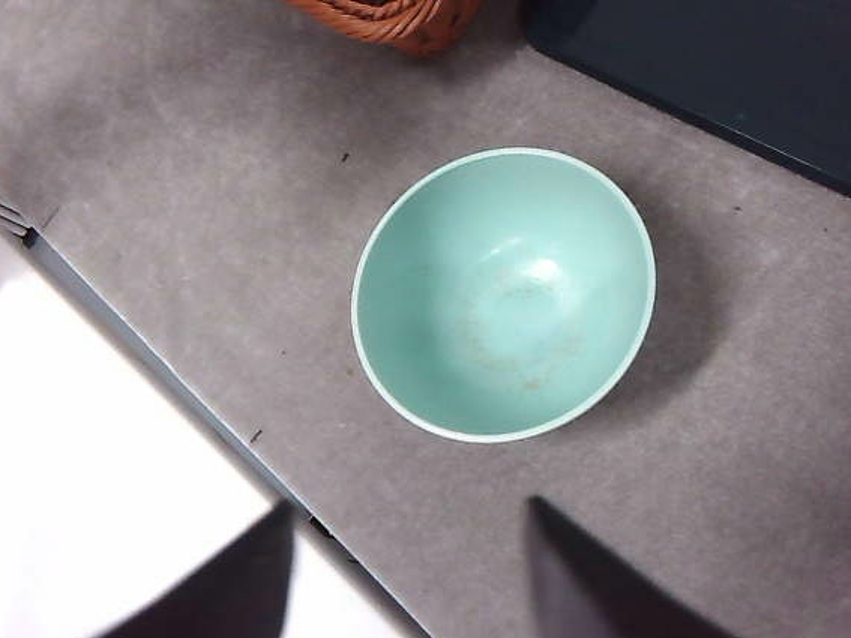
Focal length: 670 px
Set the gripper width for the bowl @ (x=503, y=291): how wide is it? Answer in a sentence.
That'd be about 4.8 in.
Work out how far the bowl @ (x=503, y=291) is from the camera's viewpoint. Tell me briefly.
Around 12.4 in.
